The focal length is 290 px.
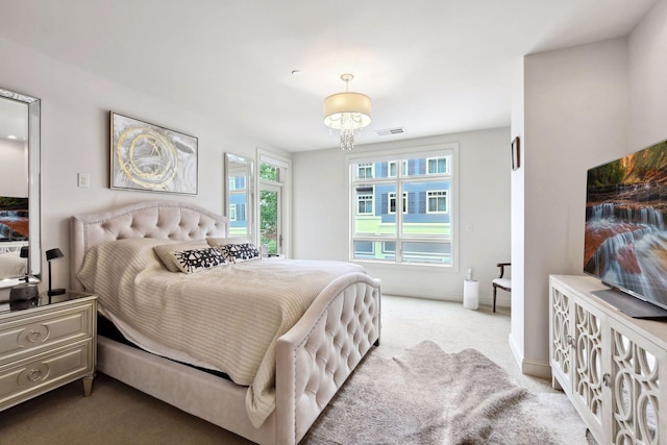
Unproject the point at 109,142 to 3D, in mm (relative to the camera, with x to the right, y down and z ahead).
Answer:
(-1987, -713, 2602)

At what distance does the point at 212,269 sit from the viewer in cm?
242

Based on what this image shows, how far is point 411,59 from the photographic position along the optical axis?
230 centimetres

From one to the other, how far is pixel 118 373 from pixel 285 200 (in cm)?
369

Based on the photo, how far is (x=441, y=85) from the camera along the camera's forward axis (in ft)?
9.07

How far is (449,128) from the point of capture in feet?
13.4

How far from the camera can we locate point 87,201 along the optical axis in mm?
2465

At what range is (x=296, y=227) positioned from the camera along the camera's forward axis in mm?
5449

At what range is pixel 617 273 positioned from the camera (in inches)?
58.7

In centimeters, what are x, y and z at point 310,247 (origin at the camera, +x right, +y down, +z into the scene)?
(-43, 46, 534)

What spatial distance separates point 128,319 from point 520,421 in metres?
2.59

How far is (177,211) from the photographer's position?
10.3 ft

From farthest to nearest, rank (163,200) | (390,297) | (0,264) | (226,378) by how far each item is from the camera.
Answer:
(390,297), (163,200), (0,264), (226,378)

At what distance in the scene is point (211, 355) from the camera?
1.64m

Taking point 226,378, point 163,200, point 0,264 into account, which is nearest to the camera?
point 226,378

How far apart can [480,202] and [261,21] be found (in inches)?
143

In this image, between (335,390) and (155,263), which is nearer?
(335,390)

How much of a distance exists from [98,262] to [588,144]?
3.75 meters

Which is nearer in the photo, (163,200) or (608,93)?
(608,93)

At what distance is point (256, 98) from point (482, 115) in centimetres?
265

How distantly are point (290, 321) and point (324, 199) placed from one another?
3784mm

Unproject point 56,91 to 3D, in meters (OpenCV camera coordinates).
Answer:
(-2.16, -1.02, 2.28)

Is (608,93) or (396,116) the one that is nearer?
(608,93)
